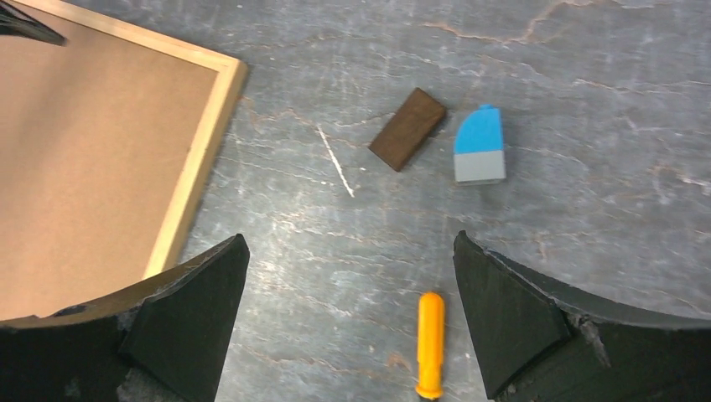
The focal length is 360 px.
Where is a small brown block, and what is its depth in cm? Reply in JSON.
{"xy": [396, 144], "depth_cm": 27.6}
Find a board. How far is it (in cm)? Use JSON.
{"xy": [116, 102], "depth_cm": 34.9}
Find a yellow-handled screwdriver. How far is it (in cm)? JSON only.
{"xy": [430, 320], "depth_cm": 26.3}
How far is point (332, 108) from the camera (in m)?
0.305
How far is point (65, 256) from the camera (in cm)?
35.5
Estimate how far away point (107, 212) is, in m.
0.346
